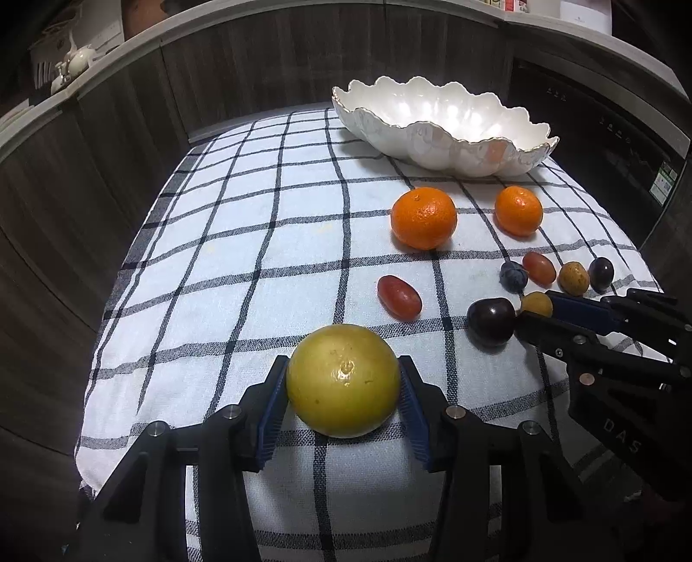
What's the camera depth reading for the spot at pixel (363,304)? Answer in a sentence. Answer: The depth is 155 mm.
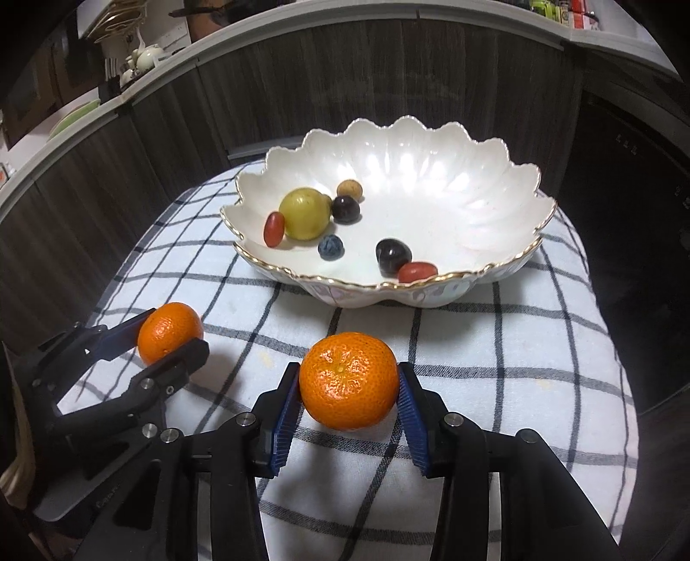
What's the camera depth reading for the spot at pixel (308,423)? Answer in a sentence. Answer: The depth is 148 mm.
